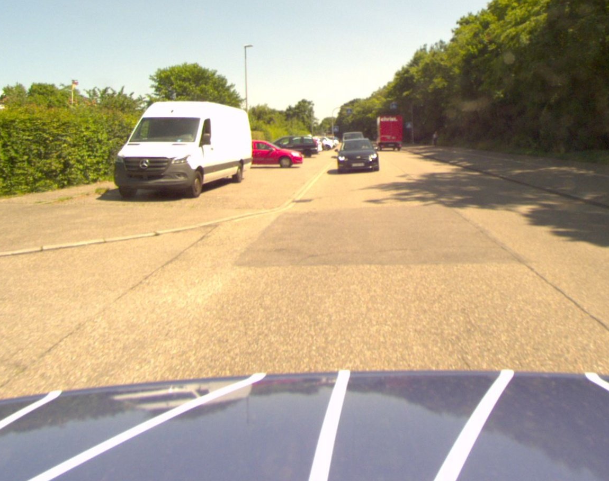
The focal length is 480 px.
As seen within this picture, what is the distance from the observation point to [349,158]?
2241 centimetres

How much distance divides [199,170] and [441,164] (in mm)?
8536

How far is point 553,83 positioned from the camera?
23593 mm

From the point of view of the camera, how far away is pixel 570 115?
20973 mm

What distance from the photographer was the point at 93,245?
7.79 metres

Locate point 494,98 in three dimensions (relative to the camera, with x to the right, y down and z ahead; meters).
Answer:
(13.46, -9.84, 31.69)

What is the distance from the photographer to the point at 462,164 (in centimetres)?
1669

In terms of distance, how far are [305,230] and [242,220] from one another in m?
1.76

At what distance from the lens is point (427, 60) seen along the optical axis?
5560 cm

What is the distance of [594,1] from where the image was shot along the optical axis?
18307 mm

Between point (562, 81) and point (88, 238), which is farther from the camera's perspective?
point (562, 81)

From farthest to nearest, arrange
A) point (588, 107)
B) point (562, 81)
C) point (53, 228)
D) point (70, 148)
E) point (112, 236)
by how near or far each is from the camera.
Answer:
point (562, 81) > point (588, 107) > point (70, 148) > point (53, 228) > point (112, 236)

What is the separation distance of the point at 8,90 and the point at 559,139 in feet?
183

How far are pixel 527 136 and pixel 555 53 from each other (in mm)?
7218

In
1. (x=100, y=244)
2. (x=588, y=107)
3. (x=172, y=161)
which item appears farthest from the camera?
(x=588, y=107)

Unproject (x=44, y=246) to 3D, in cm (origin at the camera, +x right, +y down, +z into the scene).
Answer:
(-385, 1, 779)

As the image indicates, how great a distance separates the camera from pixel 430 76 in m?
59.5

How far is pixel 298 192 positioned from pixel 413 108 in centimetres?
5457

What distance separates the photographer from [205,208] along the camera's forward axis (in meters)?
11.8

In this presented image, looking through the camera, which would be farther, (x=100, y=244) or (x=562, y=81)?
(x=562, y=81)

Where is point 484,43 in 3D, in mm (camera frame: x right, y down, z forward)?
(14876, -15979, 36105)

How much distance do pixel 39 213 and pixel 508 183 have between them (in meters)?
10.3

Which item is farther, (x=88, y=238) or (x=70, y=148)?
(x=70, y=148)
